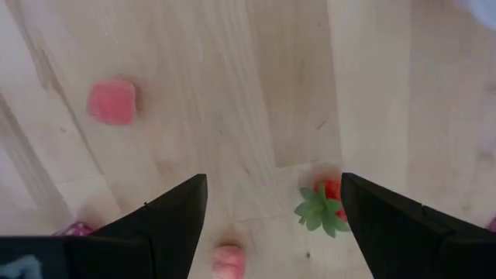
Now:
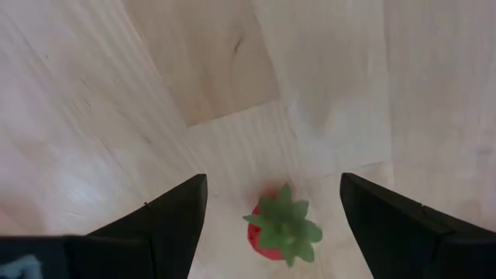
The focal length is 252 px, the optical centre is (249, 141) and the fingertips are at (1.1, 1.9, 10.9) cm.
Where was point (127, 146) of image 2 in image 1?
[232, 176]
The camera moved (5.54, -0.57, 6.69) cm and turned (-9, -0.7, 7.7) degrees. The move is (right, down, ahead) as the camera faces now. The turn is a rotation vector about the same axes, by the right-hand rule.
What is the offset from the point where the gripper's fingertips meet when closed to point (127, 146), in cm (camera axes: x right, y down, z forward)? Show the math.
In image 1: (232, 176)
Lens distortion: small
With the camera's turn undone = (232, 176) rotated by (9, 0.7, -7.7) degrees = (237, 138)
Shift in x = 237 - 127 = 110 px
Pixels from centre = 237 - 249 = -12 px
Depth = (focal length × move right - pixels from centre × move ahead) / shift = (252 × 5.54 - (-12) × 6.69) / 110 = (1396.08 - (-80.28)) / 110 = 1476.36 / 110 = 13.4 cm
Right of the camera = (x - centre x) × depth / focal length = (127 - 249) × 13.4 / 252 = -6.5 cm
Down from the camera = (y - centre y) × depth / focal length = (146 - 141) × 13.4 / 252 = 0.3 cm
Offset = (right, down, depth) - fingertips = (-6.5, 0.3, 13.4) - (1.1, 1.9, 10.9) = (-7.6, -1.6, 2.5) cm
Between the fingers? no
